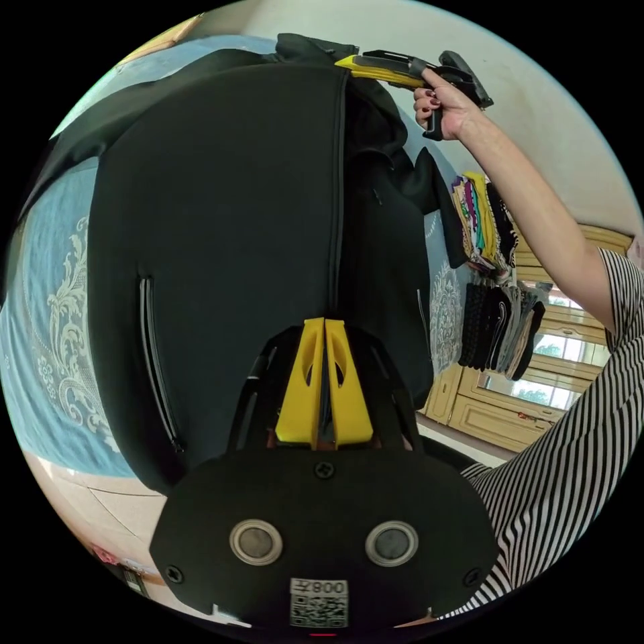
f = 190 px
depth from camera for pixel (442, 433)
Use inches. Pixel (442, 433) sits about 61.0 inches away.
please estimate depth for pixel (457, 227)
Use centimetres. I'd estimate 50.1 centimetres.
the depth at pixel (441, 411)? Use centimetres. Depth: 165.1 centimetres.
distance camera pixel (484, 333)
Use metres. About 0.698 metres.
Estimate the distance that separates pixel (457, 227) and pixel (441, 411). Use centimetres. The distance is about 184.2 centimetres.
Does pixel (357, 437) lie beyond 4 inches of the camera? no
